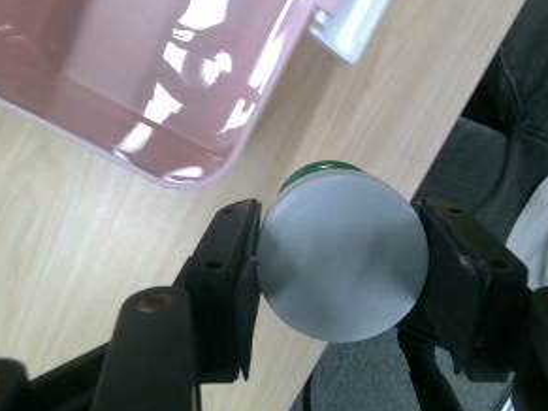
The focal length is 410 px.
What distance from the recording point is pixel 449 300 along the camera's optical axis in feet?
0.269

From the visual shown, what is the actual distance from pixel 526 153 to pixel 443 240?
0.377m

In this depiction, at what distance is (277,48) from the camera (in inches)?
11.08

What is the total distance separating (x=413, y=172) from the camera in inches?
12.04

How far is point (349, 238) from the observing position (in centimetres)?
9.1

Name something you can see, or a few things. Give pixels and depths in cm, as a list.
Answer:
- container (343, 257): 9.2 cm
- pink box (134, 76): 28.2 cm

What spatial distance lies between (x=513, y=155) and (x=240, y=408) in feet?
1.143

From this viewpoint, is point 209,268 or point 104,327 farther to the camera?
point 104,327

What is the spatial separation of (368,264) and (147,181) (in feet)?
0.776

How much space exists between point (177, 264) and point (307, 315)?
23.2 centimetres

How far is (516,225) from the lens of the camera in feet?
1.217

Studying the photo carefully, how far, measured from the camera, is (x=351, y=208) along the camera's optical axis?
0.090 meters

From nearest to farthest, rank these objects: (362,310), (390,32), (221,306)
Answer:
(221,306), (362,310), (390,32)

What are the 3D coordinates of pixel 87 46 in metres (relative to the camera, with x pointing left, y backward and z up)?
(0.123, -0.276, 0.105)

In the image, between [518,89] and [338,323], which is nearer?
[338,323]

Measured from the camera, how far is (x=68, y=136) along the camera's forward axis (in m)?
0.170

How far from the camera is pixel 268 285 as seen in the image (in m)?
0.094

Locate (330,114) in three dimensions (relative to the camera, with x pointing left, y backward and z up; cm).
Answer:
(-4.1, -29.4, 6.6)
